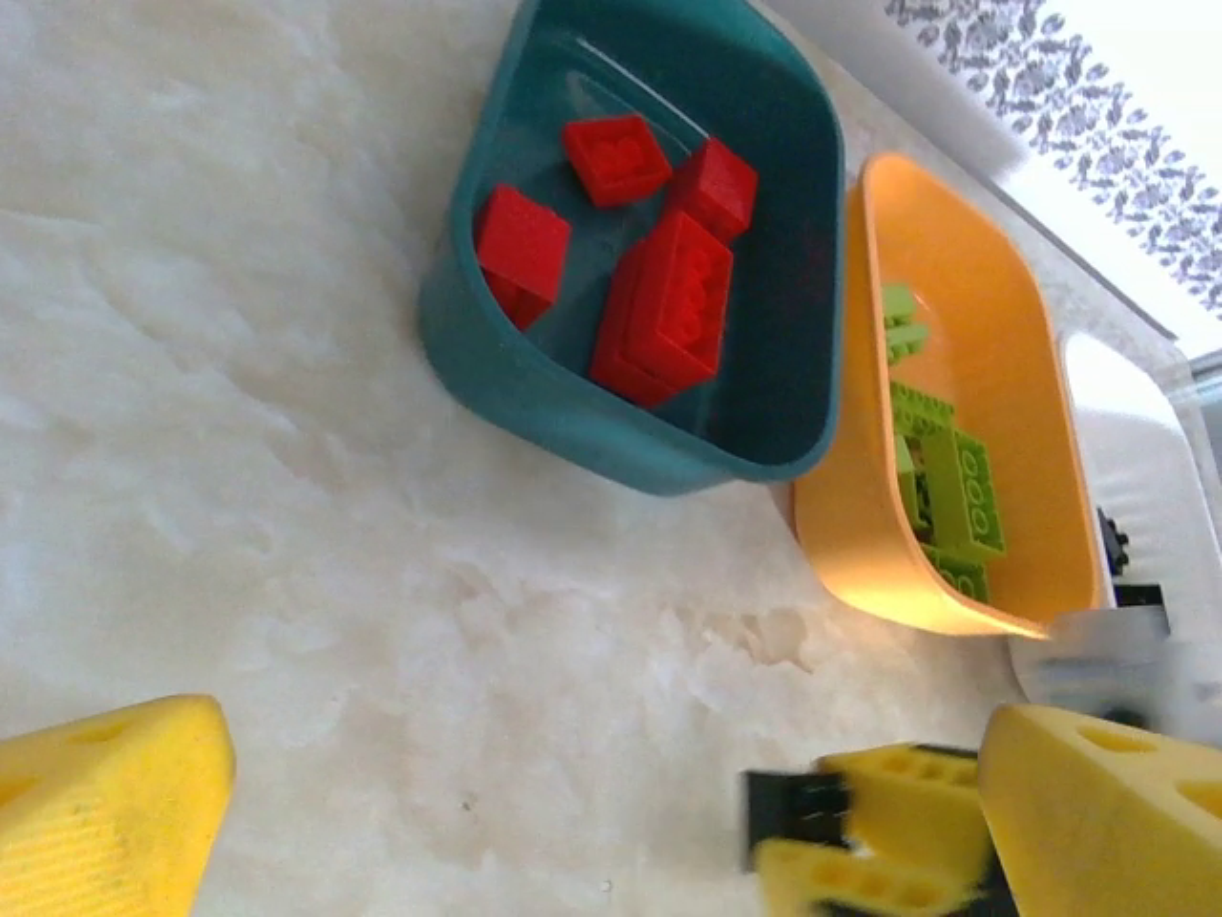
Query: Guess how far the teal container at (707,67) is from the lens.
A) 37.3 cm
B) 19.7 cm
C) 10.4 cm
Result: A
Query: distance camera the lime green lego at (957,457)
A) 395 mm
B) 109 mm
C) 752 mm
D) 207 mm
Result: A
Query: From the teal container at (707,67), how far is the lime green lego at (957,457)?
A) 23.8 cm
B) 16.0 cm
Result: A
